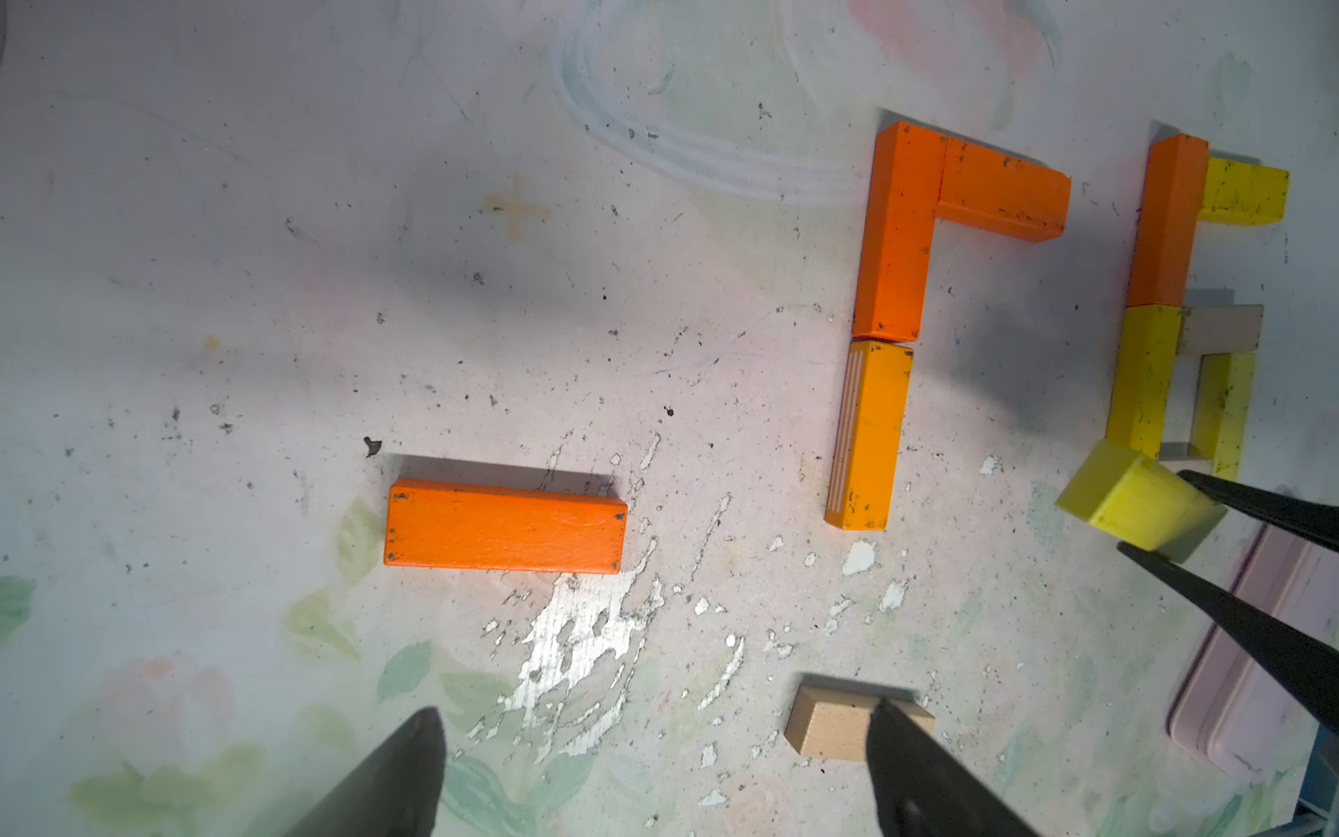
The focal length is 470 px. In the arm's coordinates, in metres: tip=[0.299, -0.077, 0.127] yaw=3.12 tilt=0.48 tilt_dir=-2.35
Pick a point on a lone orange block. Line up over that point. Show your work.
Lone orange block: at (504, 525)
Going straight down, the gripper lands at: (571, 550)
Offset right in the image ≈ -0.025 m
Offset up in the image ≈ 0.011 m
Image right, in the arm's axes = (cos(yaw), sin(yaw)) = (cos(3.12), sin(3.12)) = (-1.000, 0.022)
Image up, in the arm's axes = (-sin(yaw), cos(yaw)) = (-0.022, -1.000)
Move = offset right × image right + offset up × image up = -0.025 × (-1.000, 0.022) + 0.011 × (-0.022, -1.000) = (0.025, -0.012) m
Target = tip + move = (0.299, -0.077) + (0.025, -0.012) = (0.324, -0.089) m
Length of the move = √(0.025² + (-0.012)²) = 0.028 m
Lined up already (within 0.02 m)? 0.028 ≥ 0.02, so no
